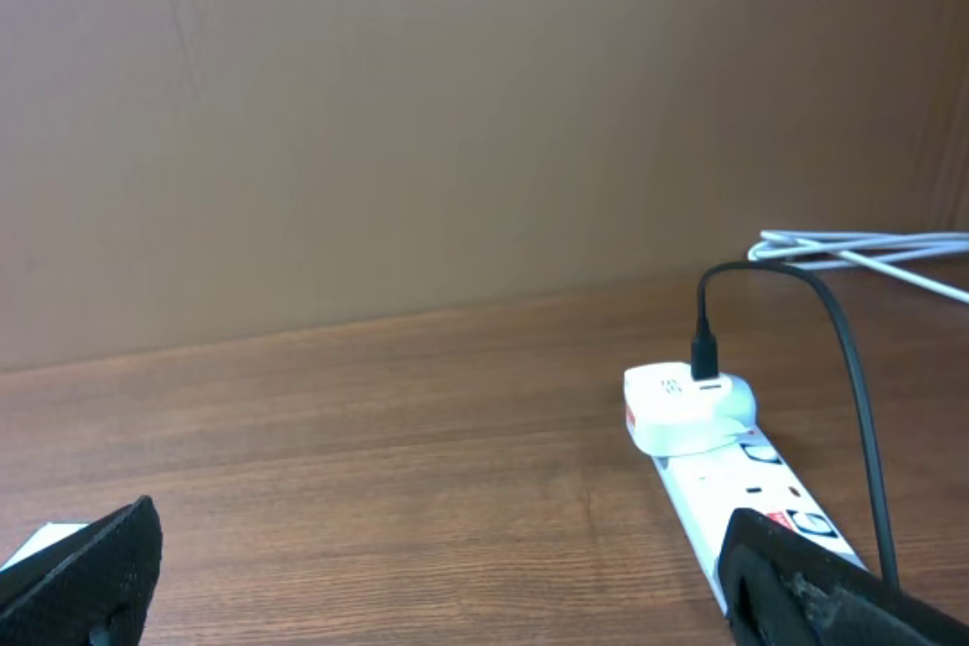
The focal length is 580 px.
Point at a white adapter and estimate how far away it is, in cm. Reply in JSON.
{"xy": [691, 424], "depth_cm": 32.2}
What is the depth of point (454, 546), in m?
0.331
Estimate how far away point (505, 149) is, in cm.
56.6
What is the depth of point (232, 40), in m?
0.523
